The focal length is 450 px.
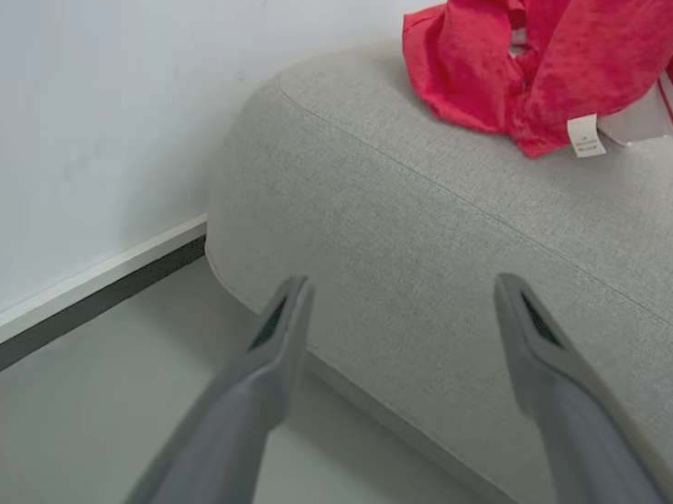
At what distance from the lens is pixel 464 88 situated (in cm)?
36.8

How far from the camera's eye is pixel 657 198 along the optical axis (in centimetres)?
34.5

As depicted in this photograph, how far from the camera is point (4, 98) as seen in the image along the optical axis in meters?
0.359

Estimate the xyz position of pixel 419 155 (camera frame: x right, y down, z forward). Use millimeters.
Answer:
(67, -78, 352)

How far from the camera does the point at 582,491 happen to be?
5.8cm

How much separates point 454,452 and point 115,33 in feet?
1.583

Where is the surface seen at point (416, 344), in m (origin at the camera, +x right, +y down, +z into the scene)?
(0.068, 0.078, 0.372)

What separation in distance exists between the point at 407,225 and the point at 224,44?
31.7 cm

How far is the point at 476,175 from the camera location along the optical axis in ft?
1.120

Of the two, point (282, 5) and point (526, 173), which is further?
point (282, 5)

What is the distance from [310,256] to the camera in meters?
0.400

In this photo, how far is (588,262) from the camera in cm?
30.4

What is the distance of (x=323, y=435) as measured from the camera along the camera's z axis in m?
0.512

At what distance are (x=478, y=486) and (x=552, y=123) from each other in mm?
356

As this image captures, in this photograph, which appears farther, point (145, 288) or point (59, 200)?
point (145, 288)

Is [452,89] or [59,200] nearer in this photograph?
[452,89]

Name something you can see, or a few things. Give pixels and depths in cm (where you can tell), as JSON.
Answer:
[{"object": "grey seat", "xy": [538, 270]}, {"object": "red clothing", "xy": [584, 22], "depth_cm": 30.4}]

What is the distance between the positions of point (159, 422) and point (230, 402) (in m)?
0.470
